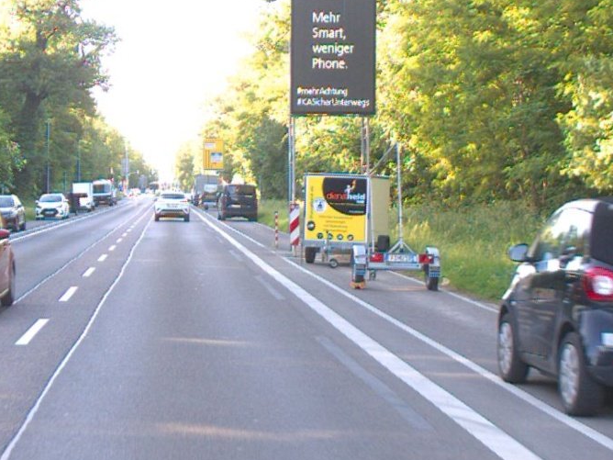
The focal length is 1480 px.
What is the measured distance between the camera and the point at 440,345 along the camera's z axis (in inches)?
614

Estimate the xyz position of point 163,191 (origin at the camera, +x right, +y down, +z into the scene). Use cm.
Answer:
(-737, -190, 7608)

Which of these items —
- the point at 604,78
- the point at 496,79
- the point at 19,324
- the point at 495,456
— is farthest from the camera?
the point at 496,79

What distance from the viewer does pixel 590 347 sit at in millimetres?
10790

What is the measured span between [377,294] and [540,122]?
55.9 ft

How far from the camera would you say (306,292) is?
23.3m

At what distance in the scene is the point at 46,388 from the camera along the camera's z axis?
11420 millimetres

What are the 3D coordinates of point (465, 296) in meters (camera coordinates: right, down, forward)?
(2.50, 0.99, 23.66)

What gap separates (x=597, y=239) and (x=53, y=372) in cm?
458

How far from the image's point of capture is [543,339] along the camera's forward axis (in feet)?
39.2

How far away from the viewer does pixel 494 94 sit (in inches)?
1899

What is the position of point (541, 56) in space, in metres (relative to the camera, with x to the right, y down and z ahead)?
(6.03, -4.25, 38.45)

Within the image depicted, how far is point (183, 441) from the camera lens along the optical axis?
9.20 m

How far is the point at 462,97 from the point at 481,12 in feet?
7.73

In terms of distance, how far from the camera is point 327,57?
39.4 metres

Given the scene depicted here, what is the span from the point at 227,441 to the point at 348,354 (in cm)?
521

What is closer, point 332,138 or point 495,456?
point 495,456

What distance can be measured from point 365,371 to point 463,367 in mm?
1096

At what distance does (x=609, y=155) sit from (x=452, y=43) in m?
12.7

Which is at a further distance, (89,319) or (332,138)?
(332,138)

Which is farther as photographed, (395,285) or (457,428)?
(395,285)

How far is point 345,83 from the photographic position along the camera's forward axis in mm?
39475

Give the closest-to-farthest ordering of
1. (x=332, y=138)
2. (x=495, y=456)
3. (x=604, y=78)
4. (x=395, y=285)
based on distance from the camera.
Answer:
1. (x=495, y=456)
2. (x=395, y=285)
3. (x=604, y=78)
4. (x=332, y=138)
